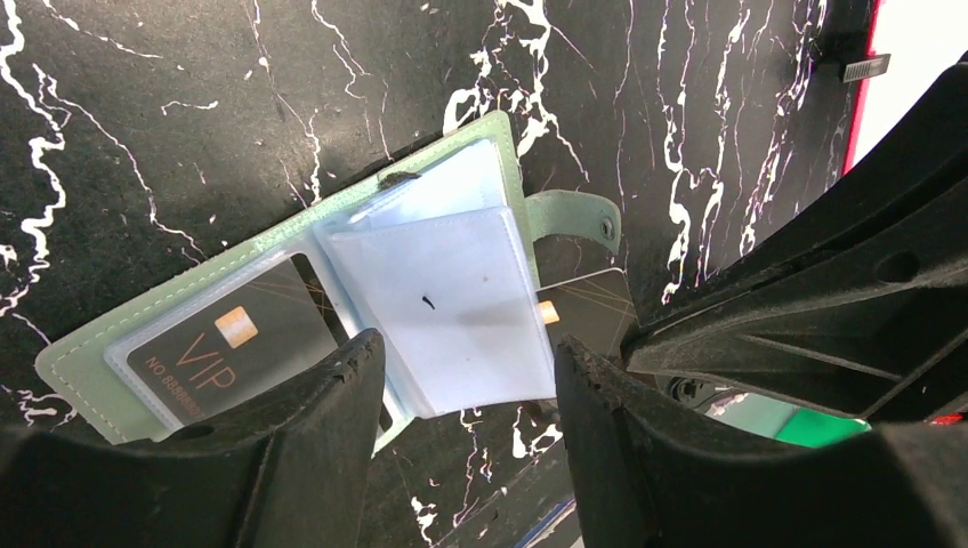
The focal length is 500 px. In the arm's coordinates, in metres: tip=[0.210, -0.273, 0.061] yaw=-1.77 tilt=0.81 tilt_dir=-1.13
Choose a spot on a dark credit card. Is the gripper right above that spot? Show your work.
Dark credit card: pixel (264, 333)
Where the gripper would land: (440, 320)
Gap right in the picture ≈ -0.047 m
Gap up in the picture ≈ 0.001 m
Picture right, in the arm's axes = (cos(yaw), sin(yaw)) = (cos(-1.77), sin(-1.77)) = (-0.198, -0.980)
Picture up, in the arm's axes = (-sin(yaw), cos(yaw)) = (0.980, -0.198)
Move = gap right · picture right + gap up · picture up = -0.047 · (-0.198, -0.980) + 0.001 · (0.980, -0.198) = (0.010, 0.046) m
New position = tip + move = (0.210, -0.273) + (0.010, 0.046) = (0.220, -0.227) m
Length of the move = √(0.010² + 0.046²) = 0.047 m
Lined up (within 0.02 m)? 0.047 ≥ 0.02, so no
